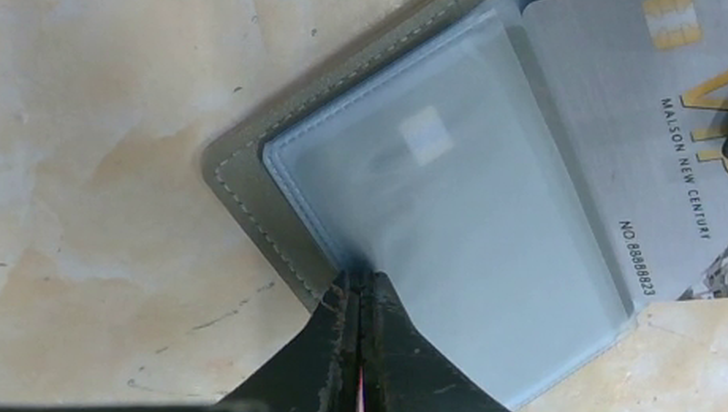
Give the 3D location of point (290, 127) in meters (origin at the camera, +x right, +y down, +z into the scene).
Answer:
(-0.015, -0.016, 0.136)

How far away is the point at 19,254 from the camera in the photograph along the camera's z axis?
5.20 inches

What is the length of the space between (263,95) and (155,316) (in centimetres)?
5.3

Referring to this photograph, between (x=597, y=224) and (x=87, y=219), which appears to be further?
(x=597, y=224)

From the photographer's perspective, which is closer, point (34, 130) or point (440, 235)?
point (34, 130)

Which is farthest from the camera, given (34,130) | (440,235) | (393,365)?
(440,235)

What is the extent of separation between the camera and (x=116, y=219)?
13.5cm

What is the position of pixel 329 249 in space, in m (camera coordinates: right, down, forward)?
(-0.007, 0.009, 0.146)

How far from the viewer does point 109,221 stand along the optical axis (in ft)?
0.44

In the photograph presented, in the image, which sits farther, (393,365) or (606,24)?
(606,24)

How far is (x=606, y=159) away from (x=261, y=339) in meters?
0.09

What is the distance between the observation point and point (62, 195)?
130 mm

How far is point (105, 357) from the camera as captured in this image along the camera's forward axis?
0.15 m

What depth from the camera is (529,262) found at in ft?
0.52

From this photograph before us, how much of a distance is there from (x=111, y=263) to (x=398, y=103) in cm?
6.6

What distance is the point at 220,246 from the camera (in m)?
0.14

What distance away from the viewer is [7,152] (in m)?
0.12

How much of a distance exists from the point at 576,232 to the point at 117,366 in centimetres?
10.8

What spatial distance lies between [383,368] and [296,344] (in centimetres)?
1.6

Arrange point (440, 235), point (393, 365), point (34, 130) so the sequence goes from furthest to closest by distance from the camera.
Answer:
point (440, 235), point (34, 130), point (393, 365)

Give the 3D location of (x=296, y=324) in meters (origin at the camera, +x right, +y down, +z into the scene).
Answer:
(-0.015, 0.027, 0.157)

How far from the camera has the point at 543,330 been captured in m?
0.17

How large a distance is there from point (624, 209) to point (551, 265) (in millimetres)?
21
